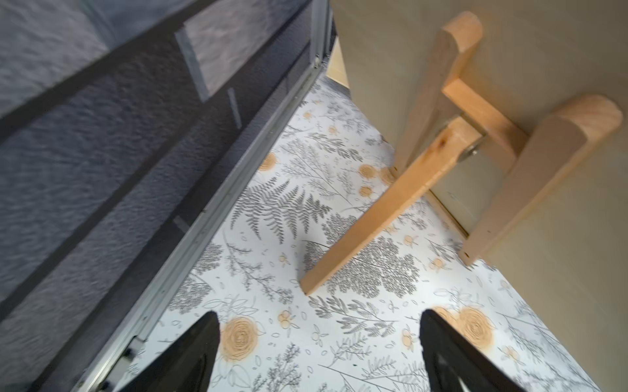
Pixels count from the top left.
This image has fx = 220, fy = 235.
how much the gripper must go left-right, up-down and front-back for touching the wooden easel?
Right by 112 mm / up by 51 mm / forward by 46 mm.
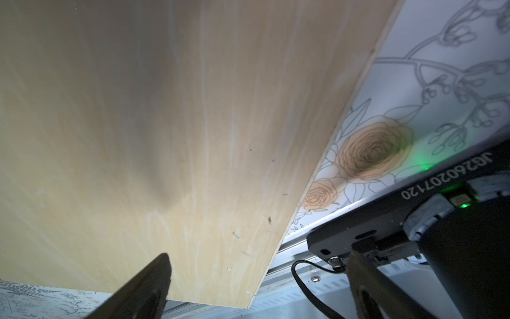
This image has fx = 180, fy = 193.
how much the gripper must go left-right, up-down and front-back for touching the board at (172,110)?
Left by 38 mm / up by 71 mm / forward by 17 mm.
